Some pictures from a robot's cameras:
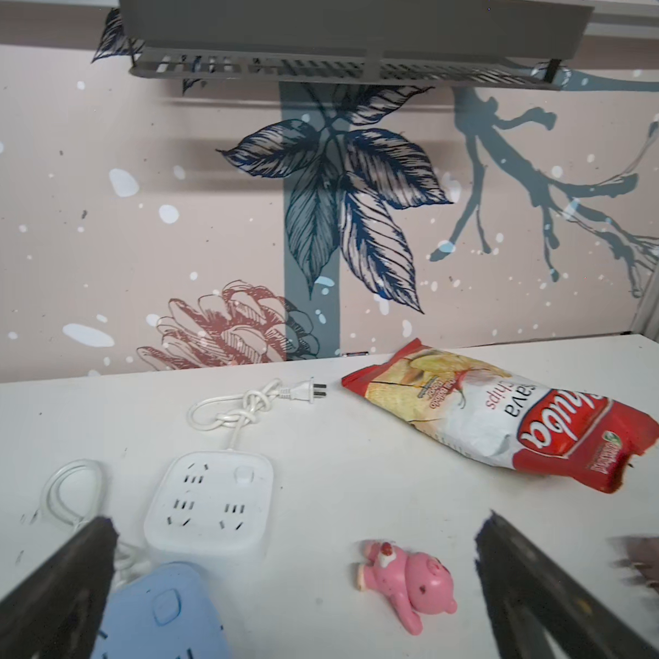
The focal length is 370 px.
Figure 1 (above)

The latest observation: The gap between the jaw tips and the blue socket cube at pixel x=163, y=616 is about 200 millimeters.
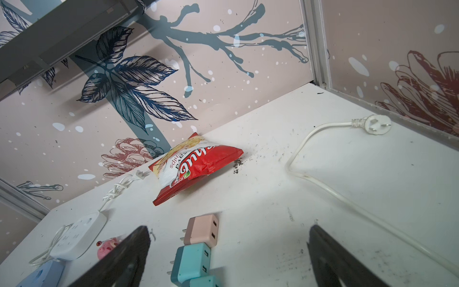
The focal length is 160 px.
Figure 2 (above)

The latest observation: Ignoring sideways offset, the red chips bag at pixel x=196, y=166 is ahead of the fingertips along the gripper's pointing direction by 195 millimeters.
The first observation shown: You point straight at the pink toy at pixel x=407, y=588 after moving 81 millimeters to the right and 183 millimeters down.
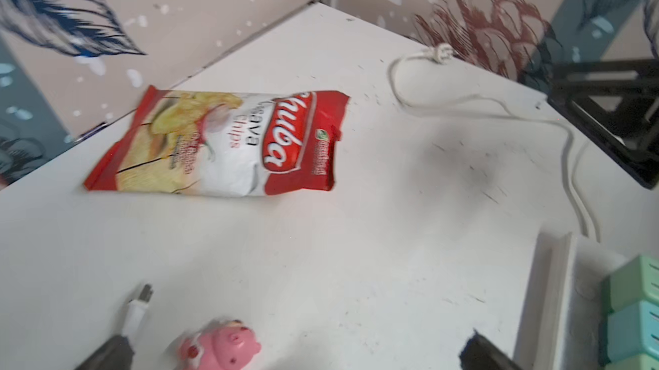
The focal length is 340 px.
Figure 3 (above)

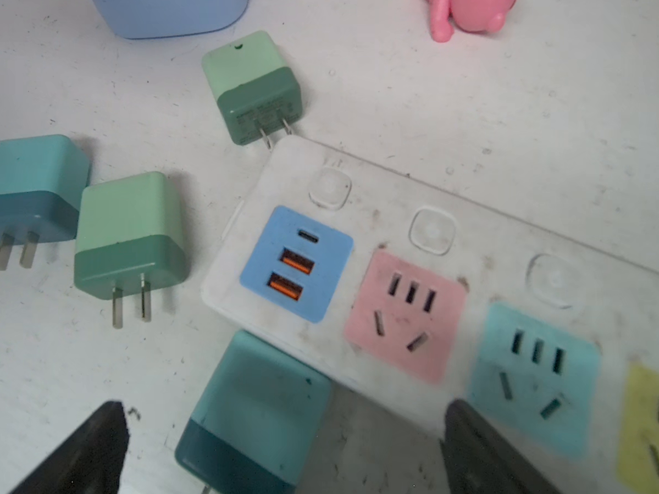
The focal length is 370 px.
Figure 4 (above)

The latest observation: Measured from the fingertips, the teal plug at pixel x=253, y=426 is 35 millimeters away.
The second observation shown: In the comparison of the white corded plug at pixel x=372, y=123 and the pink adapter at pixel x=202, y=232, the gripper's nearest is the pink adapter.
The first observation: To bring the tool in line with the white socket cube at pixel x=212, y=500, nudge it left.
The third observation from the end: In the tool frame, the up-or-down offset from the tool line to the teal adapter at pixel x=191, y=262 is 145 millimeters down.
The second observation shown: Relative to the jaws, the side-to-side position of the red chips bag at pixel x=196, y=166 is 59 millimeters to the left.
